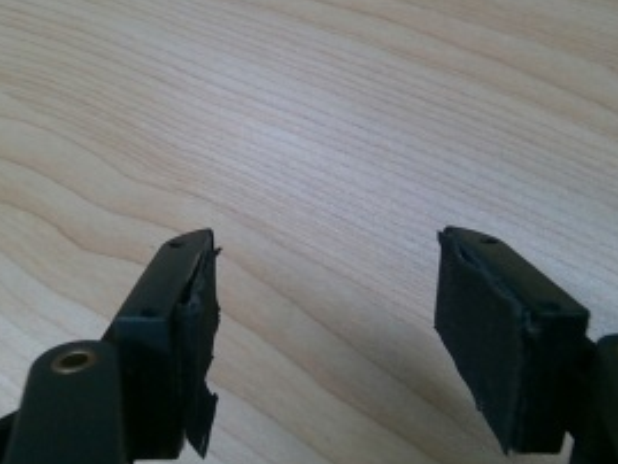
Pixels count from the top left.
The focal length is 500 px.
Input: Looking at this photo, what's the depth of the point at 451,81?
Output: around 6.3 inches
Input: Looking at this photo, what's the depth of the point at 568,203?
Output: around 5.5 inches
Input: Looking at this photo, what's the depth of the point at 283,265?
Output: around 5.7 inches
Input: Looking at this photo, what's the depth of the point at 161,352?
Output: around 2.7 inches
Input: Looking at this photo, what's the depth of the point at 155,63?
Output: around 7.1 inches
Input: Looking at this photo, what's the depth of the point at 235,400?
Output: around 5.2 inches
